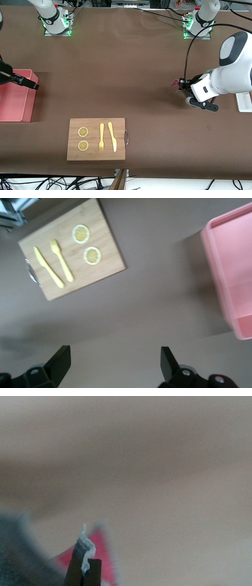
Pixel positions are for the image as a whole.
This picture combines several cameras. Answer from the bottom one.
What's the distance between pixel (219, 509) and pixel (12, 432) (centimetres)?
~43 cm
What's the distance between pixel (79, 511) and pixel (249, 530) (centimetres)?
~40 cm
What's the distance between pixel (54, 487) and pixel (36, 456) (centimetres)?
~6 cm
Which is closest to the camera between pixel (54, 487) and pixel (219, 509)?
pixel (54, 487)
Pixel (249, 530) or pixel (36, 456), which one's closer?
pixel (36, 456)
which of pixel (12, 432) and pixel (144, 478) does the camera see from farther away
pixel (144, 478)
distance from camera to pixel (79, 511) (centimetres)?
~51 cm
